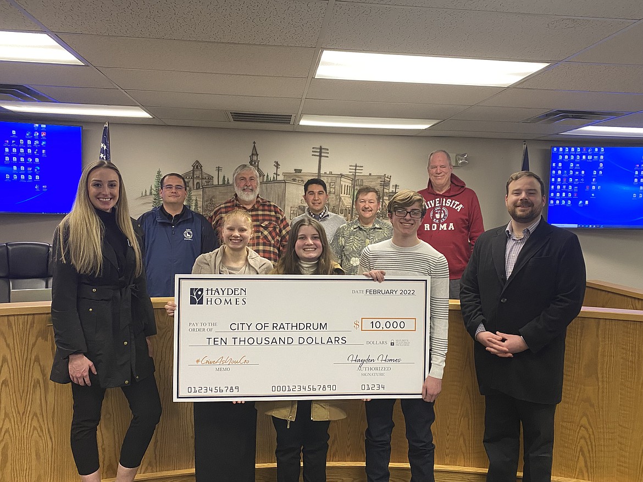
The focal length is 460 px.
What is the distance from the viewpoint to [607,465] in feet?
7.39

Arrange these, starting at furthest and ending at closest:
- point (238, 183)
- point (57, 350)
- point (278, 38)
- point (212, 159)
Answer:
point (212, 159) → point (238, 183) → point (278, 38) → point (57, 350)

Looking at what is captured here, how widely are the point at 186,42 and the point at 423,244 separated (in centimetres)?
168

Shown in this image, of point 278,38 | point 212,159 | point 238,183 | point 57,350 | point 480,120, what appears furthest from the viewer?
point 212,159

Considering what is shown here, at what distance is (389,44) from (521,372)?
177cm

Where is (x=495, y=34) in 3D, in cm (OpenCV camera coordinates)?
(88, -104, 231)

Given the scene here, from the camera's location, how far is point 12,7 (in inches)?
82.5

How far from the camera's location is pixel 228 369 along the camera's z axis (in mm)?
1864

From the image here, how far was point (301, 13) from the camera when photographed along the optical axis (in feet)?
6.84

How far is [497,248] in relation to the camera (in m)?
2.05

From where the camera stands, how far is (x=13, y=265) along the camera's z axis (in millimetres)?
3693

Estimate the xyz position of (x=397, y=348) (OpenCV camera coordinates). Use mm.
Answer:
(322, 457, 1942)

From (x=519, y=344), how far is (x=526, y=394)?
221 mm

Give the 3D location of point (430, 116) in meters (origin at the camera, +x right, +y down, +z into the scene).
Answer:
(1.02, -1.17, 4.27)

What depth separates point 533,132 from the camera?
16.5 ft

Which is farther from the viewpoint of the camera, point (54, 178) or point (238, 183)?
point (54, 178)

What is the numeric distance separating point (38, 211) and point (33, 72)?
224 cm

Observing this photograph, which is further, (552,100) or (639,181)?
(639,181)

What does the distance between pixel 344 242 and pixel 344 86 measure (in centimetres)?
115

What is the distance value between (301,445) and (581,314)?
1.47 meters

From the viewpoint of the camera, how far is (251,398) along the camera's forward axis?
1.86 meters

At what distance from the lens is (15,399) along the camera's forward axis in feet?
6.78

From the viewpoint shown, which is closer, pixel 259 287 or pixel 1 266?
pixel 259 287
